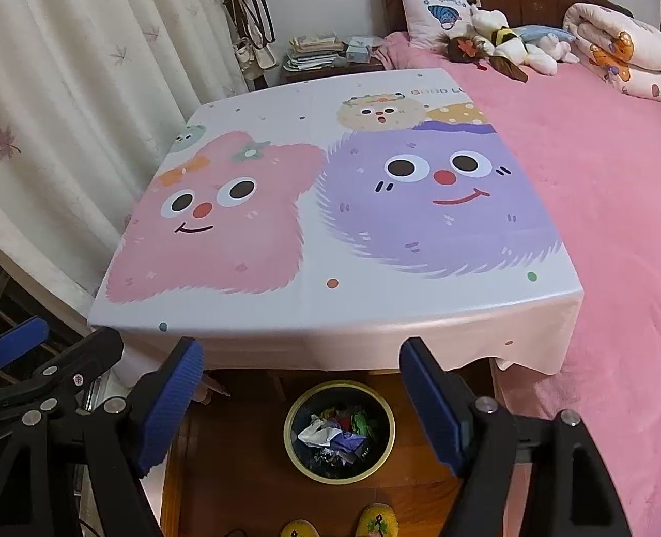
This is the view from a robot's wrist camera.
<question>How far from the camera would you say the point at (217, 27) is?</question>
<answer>36.4 inches</answer>
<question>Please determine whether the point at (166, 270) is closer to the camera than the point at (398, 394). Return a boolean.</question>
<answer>True</answer>
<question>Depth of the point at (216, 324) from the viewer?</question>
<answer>13.5 inches</answer>
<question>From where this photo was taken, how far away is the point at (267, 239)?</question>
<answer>15.9 inches</answer>
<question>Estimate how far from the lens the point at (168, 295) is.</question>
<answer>14.8 inches</answer>
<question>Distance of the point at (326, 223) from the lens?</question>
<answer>15.9 inches</answer>
